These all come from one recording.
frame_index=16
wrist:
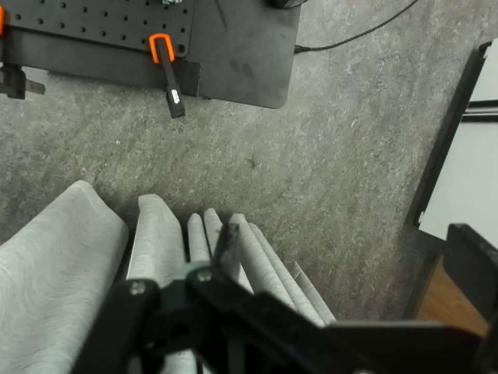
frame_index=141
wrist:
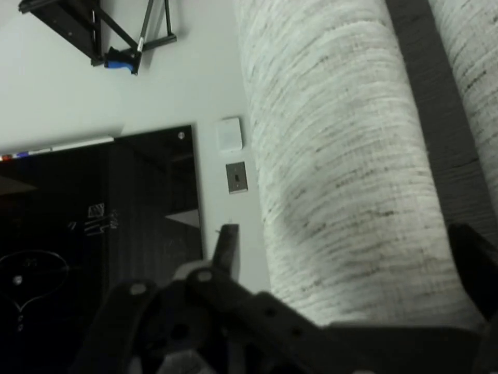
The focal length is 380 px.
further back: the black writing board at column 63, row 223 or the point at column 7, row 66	The point at column 7, row 66
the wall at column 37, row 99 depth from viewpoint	172.6 centimeters
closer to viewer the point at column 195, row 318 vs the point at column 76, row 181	The point at column 195, row 318
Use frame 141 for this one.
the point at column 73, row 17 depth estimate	160.8 centimeters
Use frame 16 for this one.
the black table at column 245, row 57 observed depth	58.6 centimeters
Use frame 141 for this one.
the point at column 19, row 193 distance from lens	160.3 centimeters
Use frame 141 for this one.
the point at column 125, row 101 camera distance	163.5 centimeters
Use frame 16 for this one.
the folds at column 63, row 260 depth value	84.6 centimeters
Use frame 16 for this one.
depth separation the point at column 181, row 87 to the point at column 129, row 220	95.9 centimeters
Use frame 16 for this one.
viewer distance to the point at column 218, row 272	11.9 centimeters
